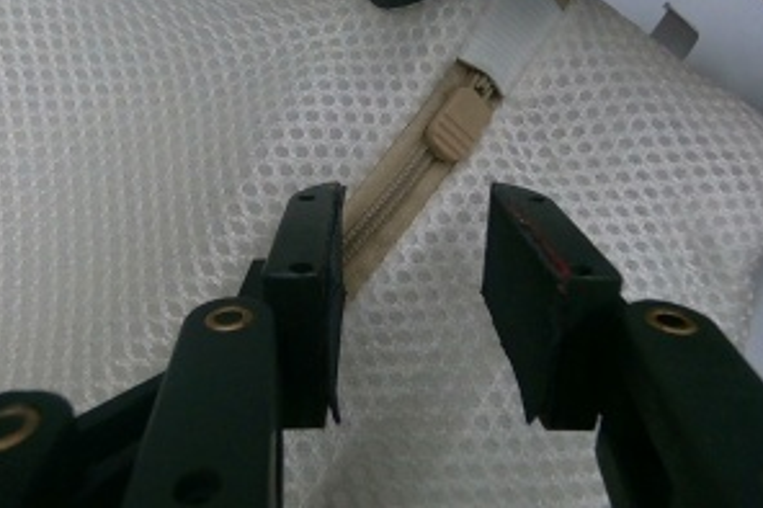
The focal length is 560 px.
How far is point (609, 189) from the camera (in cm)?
13.4
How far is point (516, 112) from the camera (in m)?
0.137
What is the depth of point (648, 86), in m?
0.138
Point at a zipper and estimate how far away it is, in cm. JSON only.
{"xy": [434, 143], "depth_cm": 13.0}
